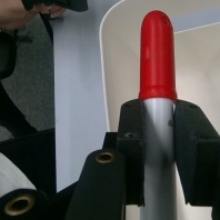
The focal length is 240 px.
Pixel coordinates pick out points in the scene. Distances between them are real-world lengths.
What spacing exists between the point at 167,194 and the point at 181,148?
0.02 m

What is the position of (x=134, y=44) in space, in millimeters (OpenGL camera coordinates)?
(27, 71, -257)

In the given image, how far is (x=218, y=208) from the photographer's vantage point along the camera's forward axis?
6.7 cm

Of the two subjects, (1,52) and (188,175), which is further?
(1,52)

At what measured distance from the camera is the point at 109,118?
172 millimetres

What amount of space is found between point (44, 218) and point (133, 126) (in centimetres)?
4.0

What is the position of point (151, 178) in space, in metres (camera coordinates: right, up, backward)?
(0.016, -0.026, -0.093)

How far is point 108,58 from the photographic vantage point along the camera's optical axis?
0.21 m

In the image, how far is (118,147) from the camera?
77 mm

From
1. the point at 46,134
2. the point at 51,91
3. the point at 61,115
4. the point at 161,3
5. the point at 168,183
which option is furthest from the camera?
the point at 51,91

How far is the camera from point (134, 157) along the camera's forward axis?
7.6cm

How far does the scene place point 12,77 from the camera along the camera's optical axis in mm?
1319

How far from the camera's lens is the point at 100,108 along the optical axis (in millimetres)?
343

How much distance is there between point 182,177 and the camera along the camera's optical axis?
0.280 ft

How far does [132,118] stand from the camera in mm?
89

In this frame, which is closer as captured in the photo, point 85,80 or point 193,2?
point 193,2

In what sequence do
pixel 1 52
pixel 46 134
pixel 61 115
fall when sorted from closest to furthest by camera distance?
pixel 61 115 < pixel 1 52 < pixel 46 134

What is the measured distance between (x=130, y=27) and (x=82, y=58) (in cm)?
16.1

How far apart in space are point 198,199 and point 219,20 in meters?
0.34

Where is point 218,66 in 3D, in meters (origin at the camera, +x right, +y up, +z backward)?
(0.141, 0.057, -0.300)

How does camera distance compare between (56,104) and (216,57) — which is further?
(56,104)

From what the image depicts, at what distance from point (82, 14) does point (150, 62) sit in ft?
1.11
